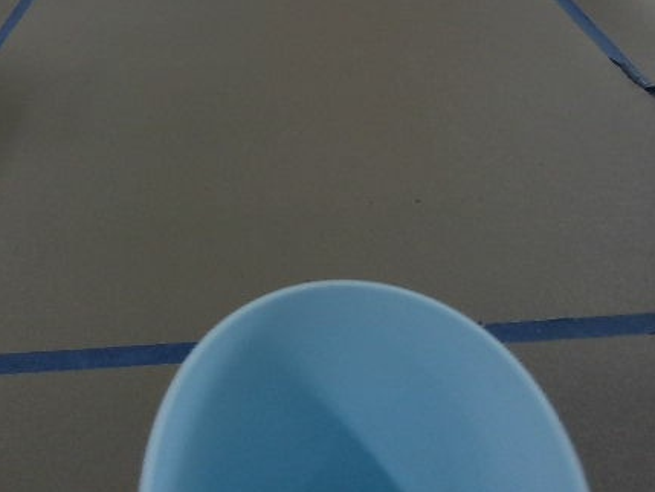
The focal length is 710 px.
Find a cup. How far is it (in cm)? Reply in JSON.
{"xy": [368, 437], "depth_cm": 14.5}
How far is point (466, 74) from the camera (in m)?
0.385
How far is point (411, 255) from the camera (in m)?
0.280
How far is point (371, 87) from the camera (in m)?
0.380
